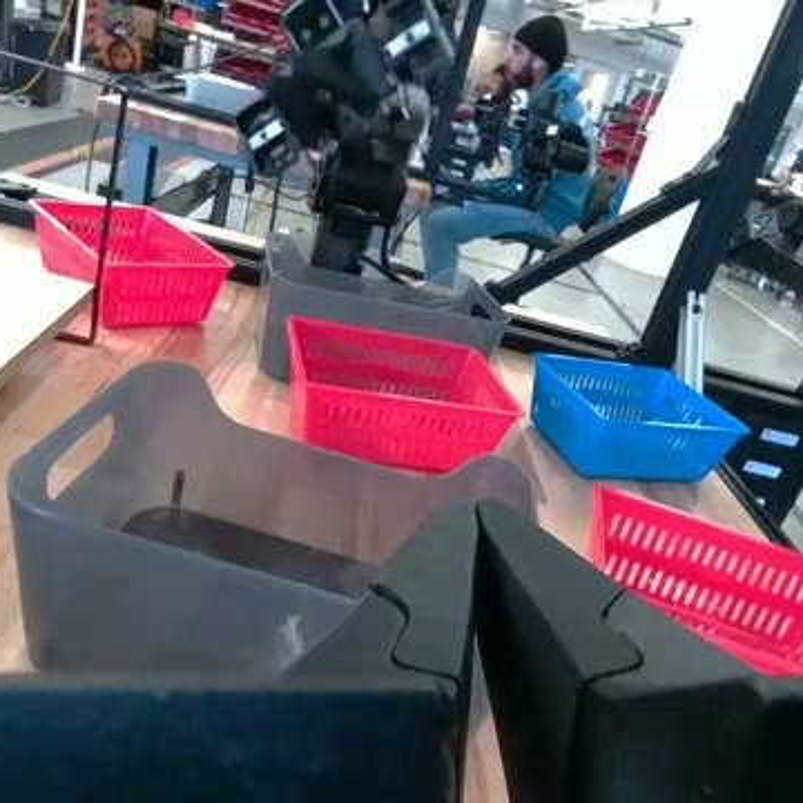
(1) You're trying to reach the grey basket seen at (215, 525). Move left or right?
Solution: Left, judging by the image.
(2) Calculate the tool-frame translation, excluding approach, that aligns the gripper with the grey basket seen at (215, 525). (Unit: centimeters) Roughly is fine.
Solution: It's 12 centimeters to the left and 13 centimeters down.
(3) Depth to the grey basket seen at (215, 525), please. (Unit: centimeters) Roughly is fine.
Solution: About 38 centimeters.
